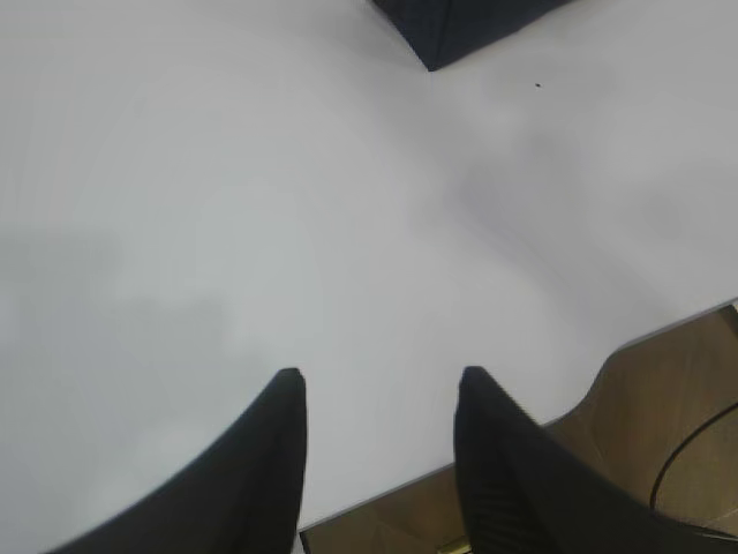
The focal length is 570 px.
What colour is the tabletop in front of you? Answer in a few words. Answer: White
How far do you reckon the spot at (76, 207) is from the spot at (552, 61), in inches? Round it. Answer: 16 inches
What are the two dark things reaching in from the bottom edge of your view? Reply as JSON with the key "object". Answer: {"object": "gripper fingers"}
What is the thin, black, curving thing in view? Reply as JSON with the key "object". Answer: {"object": "cable"}
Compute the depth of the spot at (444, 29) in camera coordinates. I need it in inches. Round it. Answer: 18 inches
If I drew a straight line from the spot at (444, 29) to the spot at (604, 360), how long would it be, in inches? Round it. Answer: 11 inches
